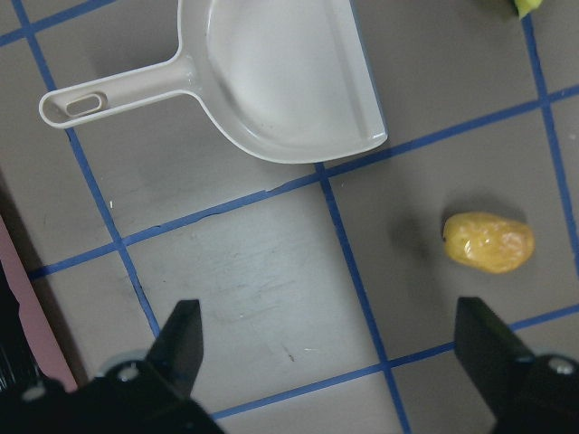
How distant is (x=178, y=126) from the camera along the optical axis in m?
0.448

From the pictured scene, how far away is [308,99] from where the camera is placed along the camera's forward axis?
42.0 centimetres

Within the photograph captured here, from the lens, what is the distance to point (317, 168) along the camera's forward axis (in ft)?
1.466

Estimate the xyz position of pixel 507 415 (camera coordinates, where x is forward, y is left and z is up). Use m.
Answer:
(0.087, -0.045, -0.042)

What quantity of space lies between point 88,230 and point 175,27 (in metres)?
0.238

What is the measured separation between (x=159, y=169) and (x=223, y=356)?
0.219 metres

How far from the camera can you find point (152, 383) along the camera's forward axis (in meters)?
0.092

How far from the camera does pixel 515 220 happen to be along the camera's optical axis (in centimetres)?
44.9

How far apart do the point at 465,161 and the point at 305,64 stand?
19.6 centimetres

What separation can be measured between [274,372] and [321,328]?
0.073 metres

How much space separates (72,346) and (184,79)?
0.324 m

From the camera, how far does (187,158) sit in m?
0.450

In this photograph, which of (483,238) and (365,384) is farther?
(365,384)

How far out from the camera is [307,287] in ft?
1.508

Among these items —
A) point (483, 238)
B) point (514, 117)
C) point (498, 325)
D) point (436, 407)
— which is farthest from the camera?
point (436, 407)

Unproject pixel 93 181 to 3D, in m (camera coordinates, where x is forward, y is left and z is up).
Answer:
(0.455, 0.217, 0.038)

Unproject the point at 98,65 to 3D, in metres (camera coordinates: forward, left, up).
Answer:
(0.445, 0.208, 0.161)

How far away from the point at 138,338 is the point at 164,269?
0.085 m

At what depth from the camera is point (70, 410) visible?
0.286ft

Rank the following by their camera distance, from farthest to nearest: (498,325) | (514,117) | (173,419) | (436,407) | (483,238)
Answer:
(436,407) → (514,117) → (483,238) → (498,325) → (173,419)

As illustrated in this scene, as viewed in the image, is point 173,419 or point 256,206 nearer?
point 173,419

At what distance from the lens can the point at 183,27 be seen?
0.394 m
